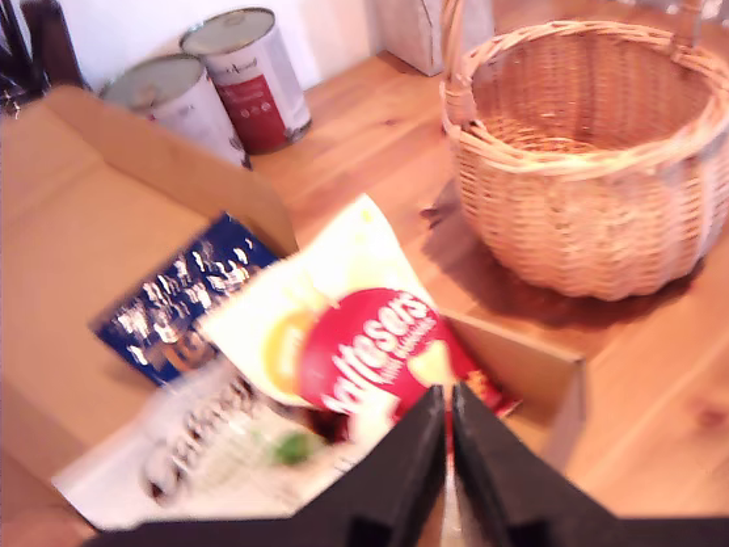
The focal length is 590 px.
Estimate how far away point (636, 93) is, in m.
0.468
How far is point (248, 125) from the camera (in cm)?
62.0
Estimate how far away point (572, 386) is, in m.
0.307
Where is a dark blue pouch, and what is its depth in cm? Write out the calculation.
Position in the image: (184, 295)
Endpoints: (124, 361), (264, 244)
Size in the image = sqrt((264 - 124)**2 + (361 - 244)**2) = 182 px
True size ~ 10.7 cm
Distance from the camera = focal length * true size / size in the image = 590 * 10.7 / 182 = 34.7 cm
